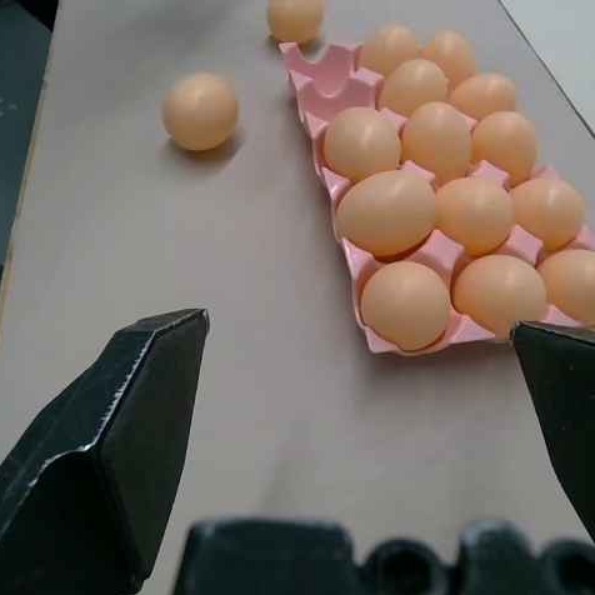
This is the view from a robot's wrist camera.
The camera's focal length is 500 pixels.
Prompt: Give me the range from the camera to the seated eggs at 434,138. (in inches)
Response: 10.4 in

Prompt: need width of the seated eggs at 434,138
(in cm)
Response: 4.1 cm

